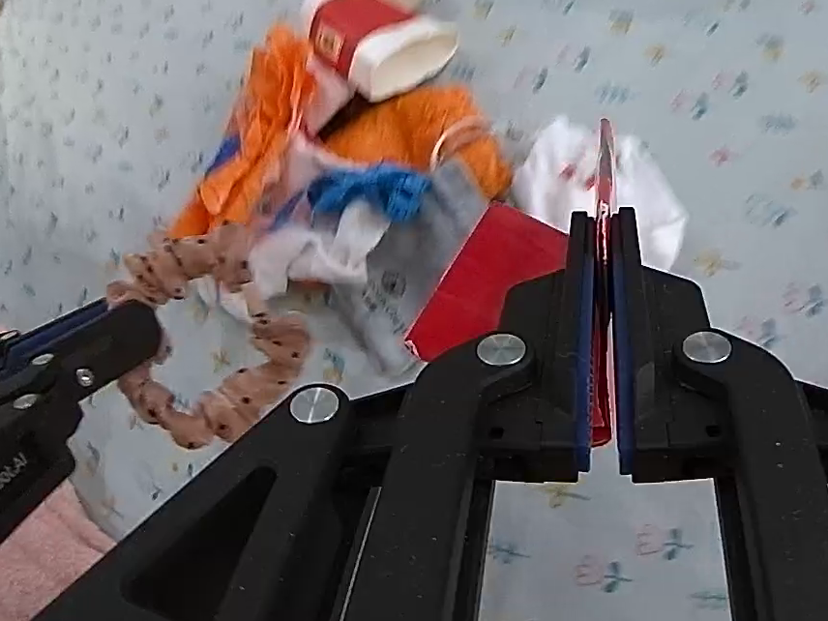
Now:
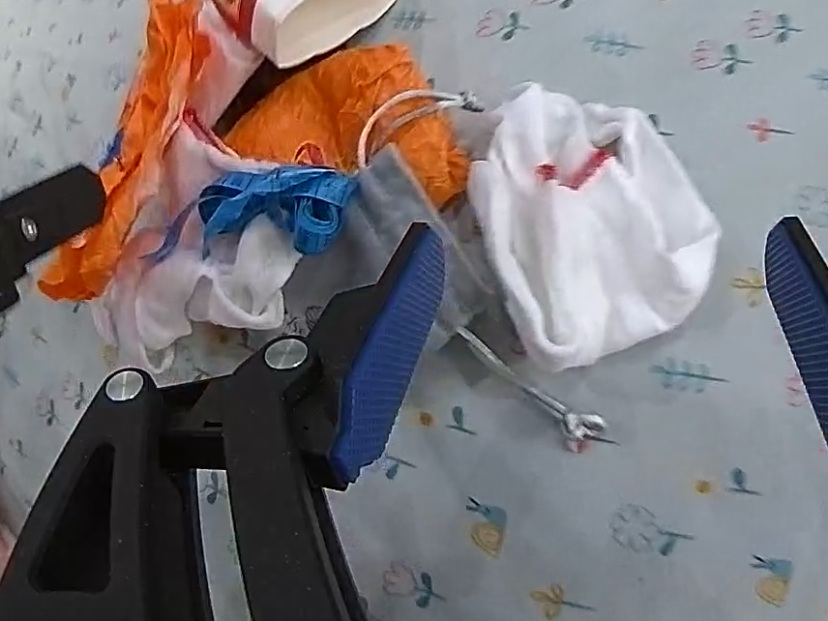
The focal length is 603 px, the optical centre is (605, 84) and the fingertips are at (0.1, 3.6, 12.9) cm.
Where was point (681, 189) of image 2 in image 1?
[662, 190]
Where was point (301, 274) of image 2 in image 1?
[385, 241]
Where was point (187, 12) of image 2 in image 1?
[299, 53]
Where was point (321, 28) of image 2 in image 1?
[401, 73]
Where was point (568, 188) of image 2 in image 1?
[582, 188]
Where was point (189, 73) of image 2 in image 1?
[299, 98]
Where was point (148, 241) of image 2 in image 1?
[262, 219]
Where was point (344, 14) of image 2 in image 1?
[417, 65]
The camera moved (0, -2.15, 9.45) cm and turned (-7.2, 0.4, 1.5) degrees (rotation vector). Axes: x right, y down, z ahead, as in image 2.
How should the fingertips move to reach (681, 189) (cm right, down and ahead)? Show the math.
In image 1: (662, 190)
Lens distortion: small
Corrected for the turn = (662, 190) rotated by (7.2, -0.4, -1.5) degrees = (659, 112)
Disparity in y = 112 − 189 = -77 px
Pixels from centre = 112 − 84 = 28 px
Depth = (focal length × move down − pixels from centre × move ahead) ÷ disparity = (603 × (-2.15) − 28 × 9.45) ÷ (-77) = (-1296.45 − 264.6) ÷ (-77) = -1561.05 ÷ (-77) = 20.3 cm
Right of the camera = (x − centre x) × depth ÷ focal length = (681 − 605) × 20.3 ÷ 603 = 2.6 cm
Down from the camera = (y − centre y) × depth ÷ focal length = (189 − 84) × 20.3 ÷ 603 = 3.5 cm
From the fingertips = (right, down, depth) − fingertips = (2.6, 3.5, 20.3) − (0.1, 3.6, 12.9) = (2.5, -0.1, 7.4) cm
Would closing now pinch that exact spot? no
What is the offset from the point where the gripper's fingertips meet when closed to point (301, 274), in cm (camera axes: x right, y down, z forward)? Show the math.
In image 1: (385, 241)
Lens distortion: too large to triangulate
Estimated depth ≈ 19.3 cm
Right of the camera ≈ -11.2 cm
Down from the camera ≈ 7.0 cm
From the fingertips = (right, down, depth) − fingertips = (-11.2, 7.0, 19.3) − (0.1, 3.6, 12.9) = (-11.3, 3.4, 6.4) cm
Would closing now pinch that exact spot? no
